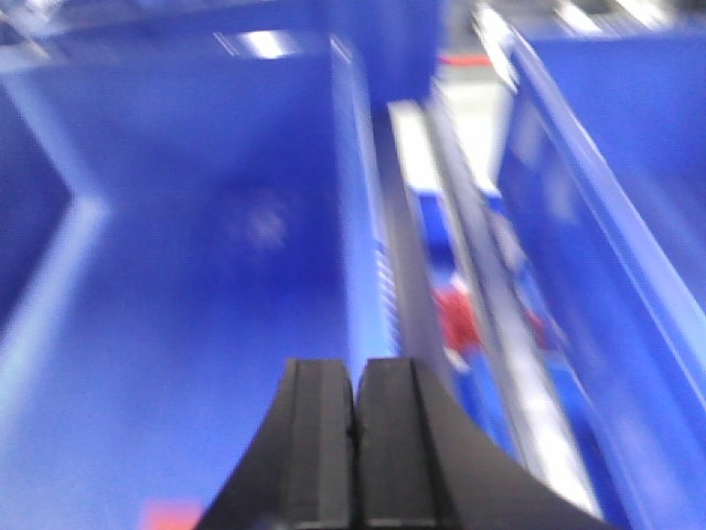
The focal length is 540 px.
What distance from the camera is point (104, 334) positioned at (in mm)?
472

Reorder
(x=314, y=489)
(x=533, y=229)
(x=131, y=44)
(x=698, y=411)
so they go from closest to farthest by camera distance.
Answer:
(x=314, y=489), (x=698, y=411), (x=533, y=229), (x=131, y=44)

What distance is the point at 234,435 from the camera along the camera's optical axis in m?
0.405

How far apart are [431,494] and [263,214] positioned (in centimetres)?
51.6

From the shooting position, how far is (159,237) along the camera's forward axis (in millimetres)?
558

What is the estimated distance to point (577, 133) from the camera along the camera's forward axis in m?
0.389

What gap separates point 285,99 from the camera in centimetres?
54.2

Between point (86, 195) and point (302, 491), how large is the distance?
1.997ft

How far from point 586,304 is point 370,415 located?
1.115 feet

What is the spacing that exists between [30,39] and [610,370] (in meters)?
0.603

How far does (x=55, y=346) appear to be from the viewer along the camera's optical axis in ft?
1.521

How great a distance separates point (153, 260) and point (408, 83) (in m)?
0.368

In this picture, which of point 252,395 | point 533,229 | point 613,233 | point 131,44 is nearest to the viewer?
point 613,233

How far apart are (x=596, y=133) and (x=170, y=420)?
48.8 centimetres

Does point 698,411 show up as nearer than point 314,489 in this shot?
No

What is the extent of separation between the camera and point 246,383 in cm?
43.5

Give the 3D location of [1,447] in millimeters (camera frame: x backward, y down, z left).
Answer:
(-400, 147, 256)

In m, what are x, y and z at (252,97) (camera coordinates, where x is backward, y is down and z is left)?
(-0.540, -0.147, 0.099)

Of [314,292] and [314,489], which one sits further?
[314,292]

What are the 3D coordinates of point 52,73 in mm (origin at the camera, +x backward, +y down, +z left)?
(-517, -163, 282)

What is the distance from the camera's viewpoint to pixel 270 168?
1.959 feet

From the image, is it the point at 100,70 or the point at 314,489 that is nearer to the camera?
the point at 314,489

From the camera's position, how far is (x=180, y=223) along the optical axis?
0.573m
